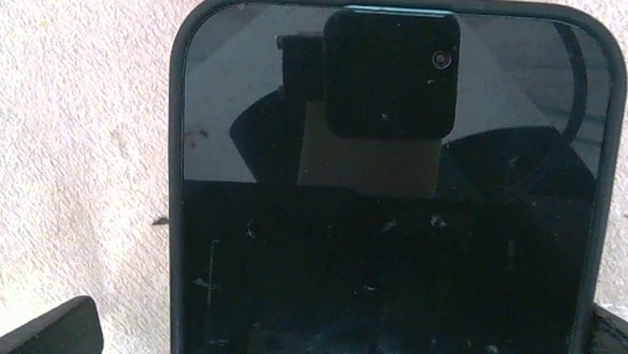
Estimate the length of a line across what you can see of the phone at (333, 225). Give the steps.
Physical span ~ 7.4 cm
Edge pixels: (171, 225), (605, 225)
Span in the image = 605 - 171 = 434 px
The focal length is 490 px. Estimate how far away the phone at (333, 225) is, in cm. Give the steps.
Distance from the camera = focal length * physical span / span in the image = 490 * 7.4 / 434 = 8.4 cm
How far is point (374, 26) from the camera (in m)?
0.08
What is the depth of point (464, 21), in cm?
7.7
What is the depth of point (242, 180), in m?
0.08
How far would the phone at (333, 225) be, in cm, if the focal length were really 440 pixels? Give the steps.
Distance from the camera = focal length * physical span / span in the image = 440 * 7.4 / 434 = 7.5 cm
